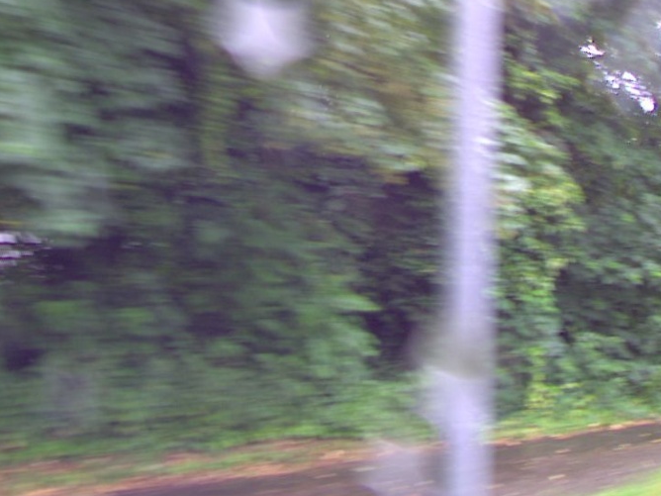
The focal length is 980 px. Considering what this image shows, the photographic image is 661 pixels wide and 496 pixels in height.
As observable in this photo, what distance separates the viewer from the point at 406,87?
8021mm

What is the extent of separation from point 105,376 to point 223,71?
9.50ft

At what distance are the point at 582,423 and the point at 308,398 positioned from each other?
4059 millimetres

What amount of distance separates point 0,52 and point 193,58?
10.1ft

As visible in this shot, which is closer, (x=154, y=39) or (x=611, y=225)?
(x=154, y=39)

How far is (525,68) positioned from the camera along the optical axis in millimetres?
13714

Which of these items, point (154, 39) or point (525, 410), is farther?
point (525, 410)

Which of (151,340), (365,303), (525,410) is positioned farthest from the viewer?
(365,303)

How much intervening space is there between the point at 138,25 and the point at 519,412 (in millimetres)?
7508

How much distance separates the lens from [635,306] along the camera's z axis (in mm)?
17160

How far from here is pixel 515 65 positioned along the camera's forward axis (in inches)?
539

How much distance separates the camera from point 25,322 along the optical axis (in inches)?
338

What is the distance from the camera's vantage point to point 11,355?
30.3 ft

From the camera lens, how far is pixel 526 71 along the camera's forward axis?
13765 millimetres

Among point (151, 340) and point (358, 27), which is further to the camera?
point (151, 340)

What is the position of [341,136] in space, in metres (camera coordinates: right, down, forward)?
(0.07, -0.78, 7.11)

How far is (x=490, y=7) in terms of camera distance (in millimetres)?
4312

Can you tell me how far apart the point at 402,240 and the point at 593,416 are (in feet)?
11.1

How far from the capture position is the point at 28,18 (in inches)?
259

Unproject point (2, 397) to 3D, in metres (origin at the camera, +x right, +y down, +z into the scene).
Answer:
(-2.76, 1.21, 8.02)

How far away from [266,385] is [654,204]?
8.46 meters

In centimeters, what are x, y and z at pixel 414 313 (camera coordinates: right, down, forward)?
(114, 88, 1396)

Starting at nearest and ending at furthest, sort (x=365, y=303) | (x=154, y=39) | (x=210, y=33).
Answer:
(x=210, y=33)
(x=154, y=39)
(x=365, y=303)
